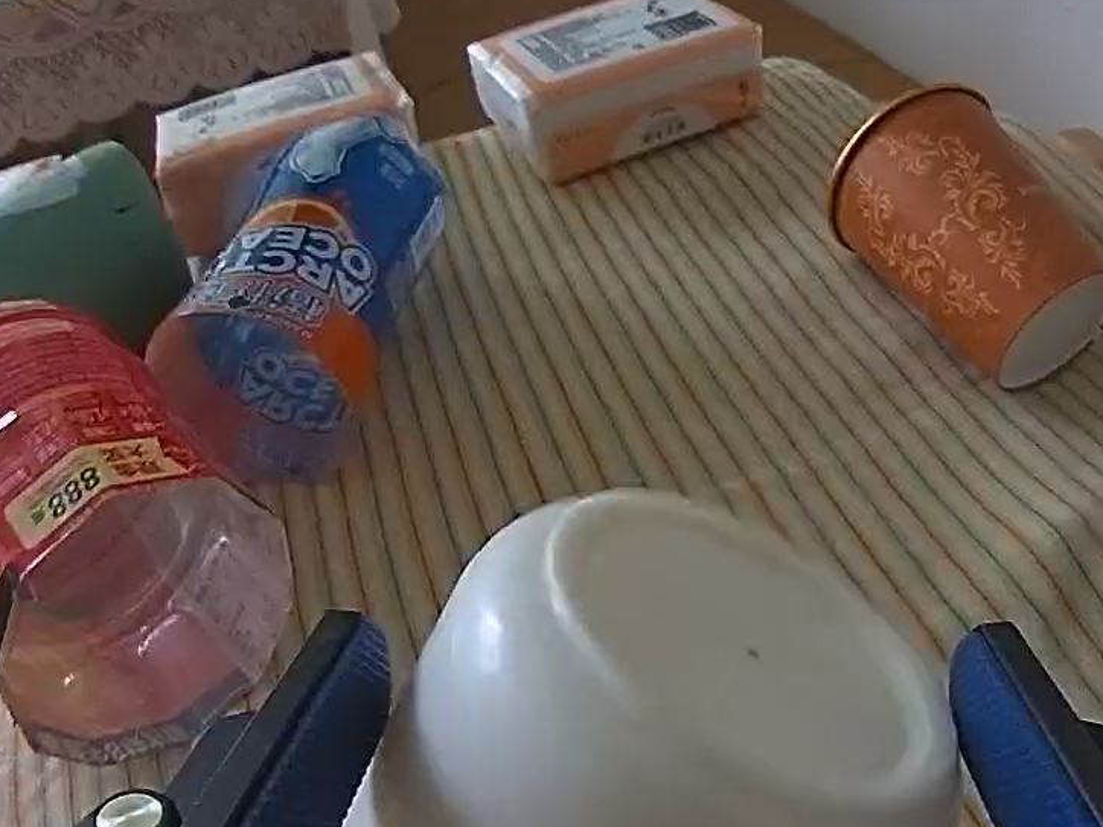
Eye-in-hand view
Sweeping sideways from the photo's centre, which direction gets you to the edge without ever passing the blue-orange bottle located at (310, 309), left or right?
right
If a sonar at the camera pinged, whose echo would come back first, the orange patterned cup located at (972, 249) or the large white cup located at (637, 797)?
the large white cup
If a marble started at the blue-orange bottle located at (310, 309) and rolled straight toward the right edge of the photo, would it cross the photo's centre line?
yes
Which way, rightward or leftward in the camera's view, must the large white cup located at (637, 797) be slid to knock into the orange patterned cup located at (972, 249)?
rightward
Wedging a spacer between the large white cup located at (637, 797) and the orange patterned cup located at (972, 249), should it be placed just right or left of the orange patterned cup located at (972, 249) in the image?
left
Consider two claims. First: the large white cup located at (637, 797) is farther from the lens than the orange patterned cup located at (972, 249). Second: the orange patterned cup located at (972, 249) is farther from the lens than the large white cup located at (637, 797). Which one is wrong, the first claim or the second claim?
the first claim
